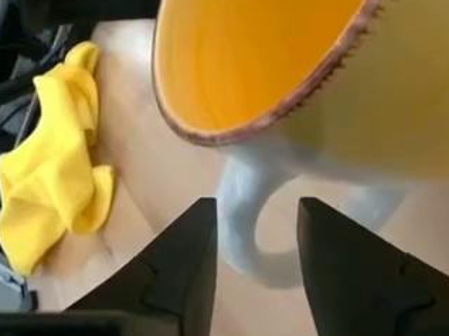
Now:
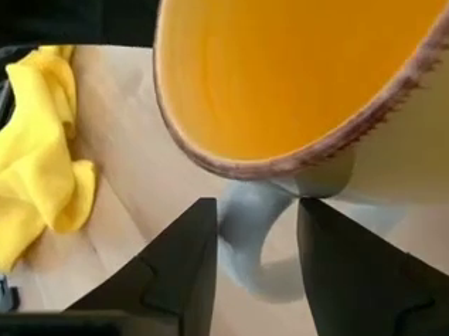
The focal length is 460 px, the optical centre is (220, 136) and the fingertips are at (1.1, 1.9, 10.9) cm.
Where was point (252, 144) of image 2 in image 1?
[240, 117]
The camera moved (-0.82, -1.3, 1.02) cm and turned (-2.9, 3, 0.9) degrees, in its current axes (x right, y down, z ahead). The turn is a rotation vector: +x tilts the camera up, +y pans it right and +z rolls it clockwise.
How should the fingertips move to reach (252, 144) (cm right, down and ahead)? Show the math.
In image 1: (240, 117)
Lens distortion: small
Corrected for the turn = (240, 117) rotated by (2.9, -3, -0.9) degrees = (215, 94)
Disparity in y = 94 - 144 = -50 px
Pixels from centre = 94 - 136 = -42 px
Depth = (focal length * move down - pixels from centre * move ahead) / disparity = (460 * (-1.3) - (-42) * 1.02) / (-50) = (-598 - (-42.84)) / (-50) = -555.16 / (-50) = 11.1 cm
Right of the camera = (x - centre x) * depth / focal length = (252 - 220) * 11.1 / 460 = 0.8 cm
Down from the camera = (y - centre y) * depth / focal length = (144 - 136) * 11.1 / 460 = 0.2 cm
Offset = (right, down, depth) - fingertips = (0.8, 0.2, 11.1) - (1.1, 1.9, 10.9) = (-0.3, -1.7, 0.2) cm
Is that point where the fingertips would close? maybe
